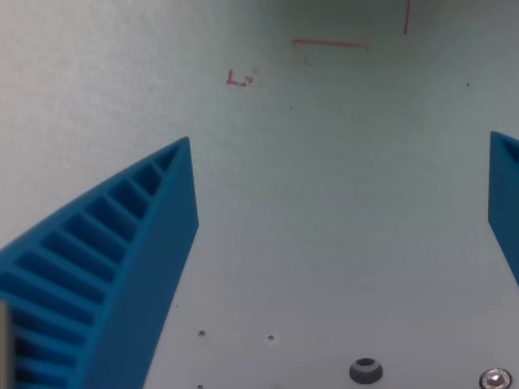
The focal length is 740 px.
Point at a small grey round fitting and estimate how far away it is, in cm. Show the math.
Location: (365, 369)
Endpoints: (349, 371), (382, 371)
Apparent span = 382 − 349 = 33 px
True span ≈ 1.5 cm
Distance from the camera = focal length × true span ÷ apparent span = 740 × 1.5 ÷ 33 = 33.6 cm
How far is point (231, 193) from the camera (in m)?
0.332
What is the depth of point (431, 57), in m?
0.313
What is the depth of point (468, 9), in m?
0.306
